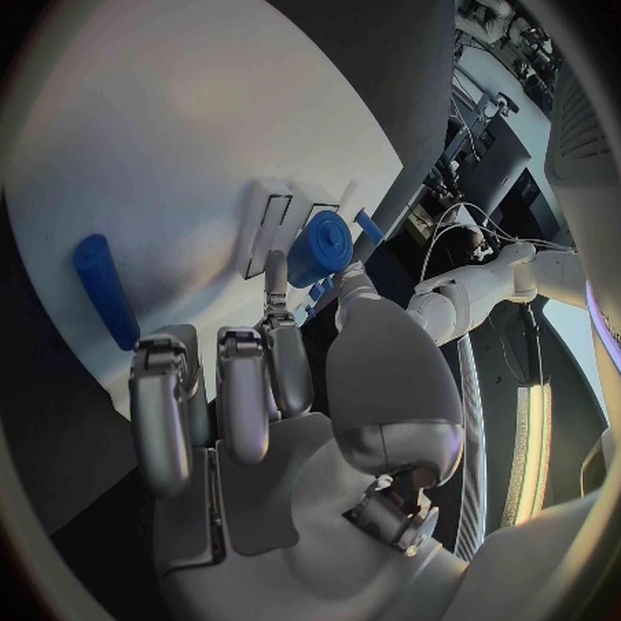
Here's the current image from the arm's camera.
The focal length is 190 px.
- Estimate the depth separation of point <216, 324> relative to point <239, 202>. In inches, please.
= 2.5
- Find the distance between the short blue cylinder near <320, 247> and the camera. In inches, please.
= 4.4
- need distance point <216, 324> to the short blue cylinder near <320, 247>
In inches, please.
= 4.3
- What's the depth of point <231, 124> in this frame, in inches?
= 2.3
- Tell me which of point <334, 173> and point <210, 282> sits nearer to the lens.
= point <210, 282>
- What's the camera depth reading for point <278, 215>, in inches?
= 4.1
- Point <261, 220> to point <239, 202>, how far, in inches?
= 0.6
